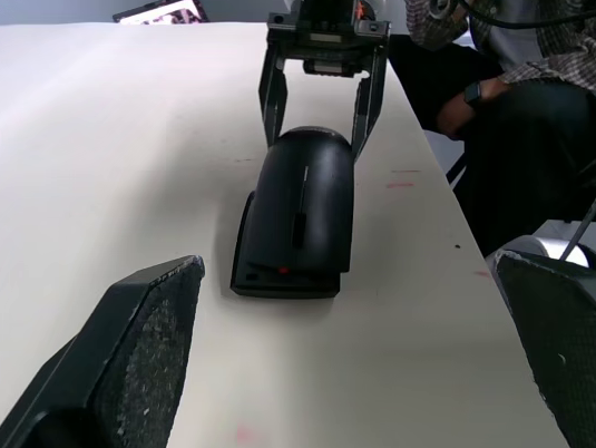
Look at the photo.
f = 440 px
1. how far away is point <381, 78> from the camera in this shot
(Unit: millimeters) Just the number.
283
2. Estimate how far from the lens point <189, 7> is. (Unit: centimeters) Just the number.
110.8
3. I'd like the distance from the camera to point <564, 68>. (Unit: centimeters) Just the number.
88.0
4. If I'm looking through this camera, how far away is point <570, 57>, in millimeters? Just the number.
877
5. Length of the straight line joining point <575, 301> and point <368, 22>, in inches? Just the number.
9.6
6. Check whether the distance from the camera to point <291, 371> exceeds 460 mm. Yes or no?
No.
